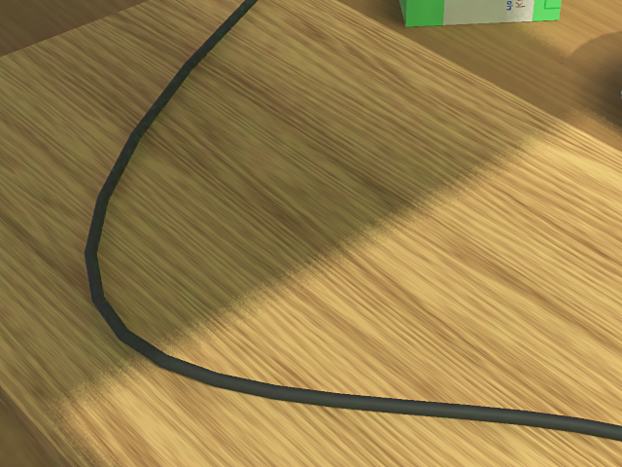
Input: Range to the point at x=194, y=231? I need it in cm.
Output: 42.9
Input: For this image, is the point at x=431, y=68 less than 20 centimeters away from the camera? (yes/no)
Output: no
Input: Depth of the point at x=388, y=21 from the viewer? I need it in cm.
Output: 56.4
